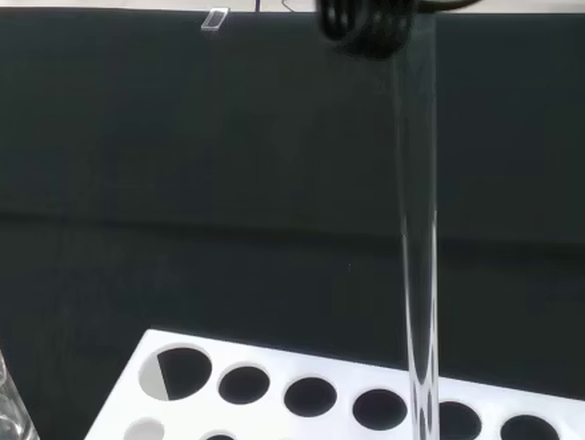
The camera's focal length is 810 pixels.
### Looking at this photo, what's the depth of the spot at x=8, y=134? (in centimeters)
about 67.8cm

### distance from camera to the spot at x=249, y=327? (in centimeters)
about 48.7cm

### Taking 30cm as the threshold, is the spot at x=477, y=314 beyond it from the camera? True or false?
true

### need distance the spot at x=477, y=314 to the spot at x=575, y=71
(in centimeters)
about 30.4cm

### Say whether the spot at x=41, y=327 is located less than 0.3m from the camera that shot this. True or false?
false

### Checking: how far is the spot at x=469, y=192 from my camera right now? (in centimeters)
about 57.2cm

